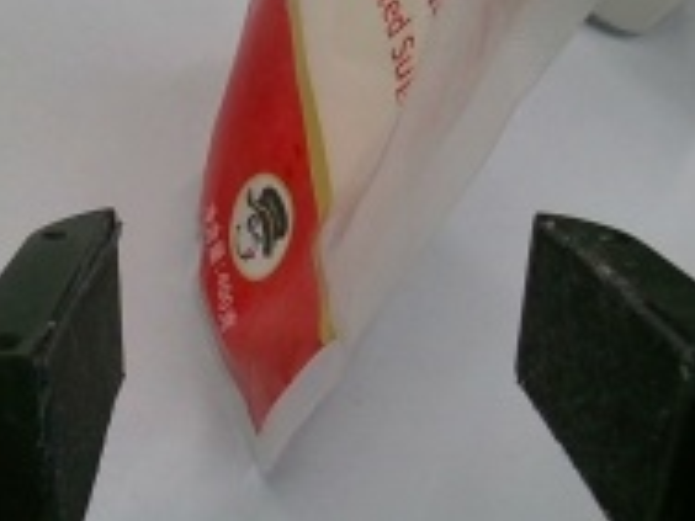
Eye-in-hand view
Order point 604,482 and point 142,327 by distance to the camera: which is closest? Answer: point 604,482
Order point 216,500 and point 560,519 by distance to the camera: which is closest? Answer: point 216,500
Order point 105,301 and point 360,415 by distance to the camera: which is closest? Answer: point 105,301
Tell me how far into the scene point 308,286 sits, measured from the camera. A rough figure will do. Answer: roughly 142 millimeters
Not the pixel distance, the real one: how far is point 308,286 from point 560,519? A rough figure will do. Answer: roughly 104 millimeters
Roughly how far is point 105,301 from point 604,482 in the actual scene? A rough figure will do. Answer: roughly 61 millimeters
